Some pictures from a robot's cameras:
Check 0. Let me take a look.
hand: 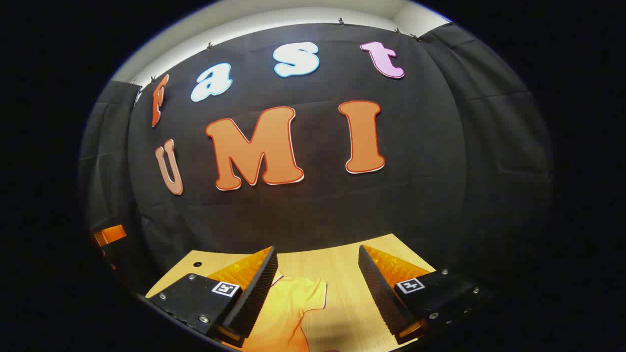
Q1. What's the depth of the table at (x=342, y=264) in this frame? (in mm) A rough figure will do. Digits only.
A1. 507

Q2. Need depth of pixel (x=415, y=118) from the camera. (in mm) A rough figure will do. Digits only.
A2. 527

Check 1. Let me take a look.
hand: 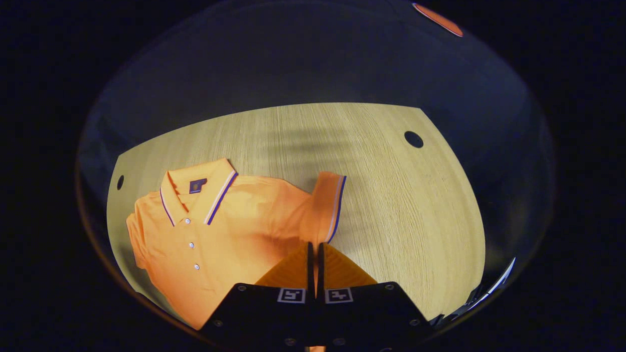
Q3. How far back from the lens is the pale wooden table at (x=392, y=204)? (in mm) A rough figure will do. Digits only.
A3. 231

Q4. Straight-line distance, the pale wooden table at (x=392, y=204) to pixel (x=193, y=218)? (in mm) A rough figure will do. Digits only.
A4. 320

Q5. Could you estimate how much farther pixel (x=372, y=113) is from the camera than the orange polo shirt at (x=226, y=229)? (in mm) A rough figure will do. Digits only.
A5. 153

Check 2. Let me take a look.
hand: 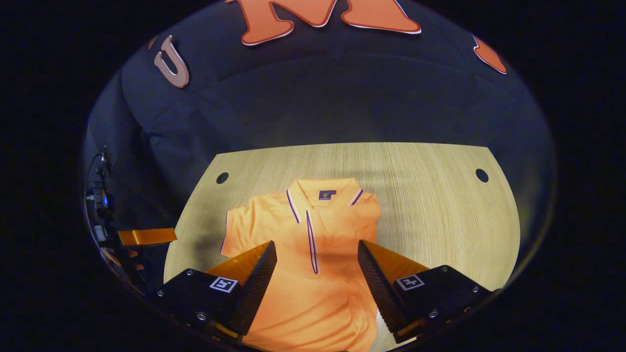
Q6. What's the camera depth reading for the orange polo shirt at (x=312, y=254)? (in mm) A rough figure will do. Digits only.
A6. 276

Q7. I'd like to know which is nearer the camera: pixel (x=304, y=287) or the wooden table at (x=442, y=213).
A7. pixel (x=304, y=287)

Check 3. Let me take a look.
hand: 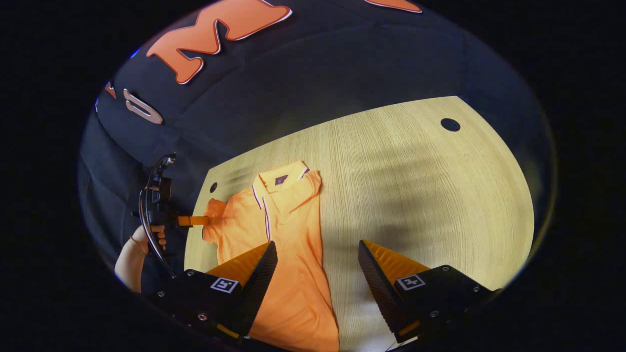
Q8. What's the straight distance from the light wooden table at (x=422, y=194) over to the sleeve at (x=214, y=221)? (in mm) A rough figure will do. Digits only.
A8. 565

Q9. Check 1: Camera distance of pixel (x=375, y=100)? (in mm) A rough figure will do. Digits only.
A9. 358

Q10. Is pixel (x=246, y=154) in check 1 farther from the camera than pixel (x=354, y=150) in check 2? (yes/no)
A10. no

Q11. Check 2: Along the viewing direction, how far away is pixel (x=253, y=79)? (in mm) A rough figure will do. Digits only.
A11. 301

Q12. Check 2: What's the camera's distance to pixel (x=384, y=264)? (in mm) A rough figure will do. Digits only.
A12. 93

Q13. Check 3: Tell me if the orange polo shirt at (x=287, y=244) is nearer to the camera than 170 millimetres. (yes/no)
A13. no

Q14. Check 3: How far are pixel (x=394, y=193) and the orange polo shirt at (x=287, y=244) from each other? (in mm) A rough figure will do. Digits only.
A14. 231

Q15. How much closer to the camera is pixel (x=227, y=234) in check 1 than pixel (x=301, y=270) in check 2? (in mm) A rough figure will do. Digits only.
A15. 59

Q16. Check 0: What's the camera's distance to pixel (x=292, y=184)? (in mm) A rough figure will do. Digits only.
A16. 574

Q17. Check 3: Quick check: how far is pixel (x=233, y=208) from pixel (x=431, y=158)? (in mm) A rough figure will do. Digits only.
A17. 534

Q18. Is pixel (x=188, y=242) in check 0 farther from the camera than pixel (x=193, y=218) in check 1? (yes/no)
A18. yes

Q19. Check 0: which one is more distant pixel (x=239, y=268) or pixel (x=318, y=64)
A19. pixel (x=318, y=64)

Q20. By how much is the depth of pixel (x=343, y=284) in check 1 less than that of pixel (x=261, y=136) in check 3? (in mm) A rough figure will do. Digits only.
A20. 459

